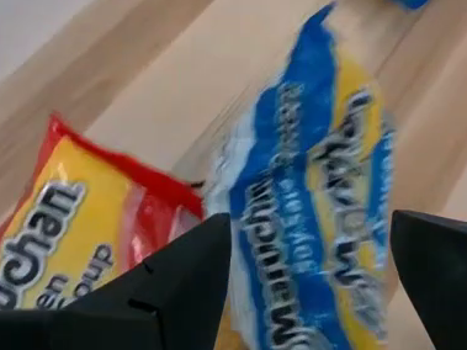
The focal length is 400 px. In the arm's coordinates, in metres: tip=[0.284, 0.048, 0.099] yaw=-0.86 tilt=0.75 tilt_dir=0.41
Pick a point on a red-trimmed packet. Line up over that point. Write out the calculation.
Red-trimmed packet: at (62, 232)
Where the gripper would land: (299, 237)
Error right in the picture ≈ -0.075 m
Error up in the picture ≈ 0.006 m
Picture right, in the arm's axes = (cos(yaw), sin(yaw)) = (cos(-0.86), sin(-0.86)) = (0.652, -0.758)
Picture up, in the arm's axes = (-sin(yaw), cos(yaw)) = (0.758, 0.652)
Move = error right × picture right + error up × picture up = -0.075 × (0.652, -0.758) + 0.006 × (0.758, 0.652) = (-0.044, 0.061) m
Goal = tip + move = (0.284, 0.048) + (-0.044, 0.061) = (0.240, 0.109) m
Distance to move = √((-0.044)² + 0.061²) = 0.075 m
Lined up to begin with (within 0.02 m)? 0.075 ≥ 0.02, so no
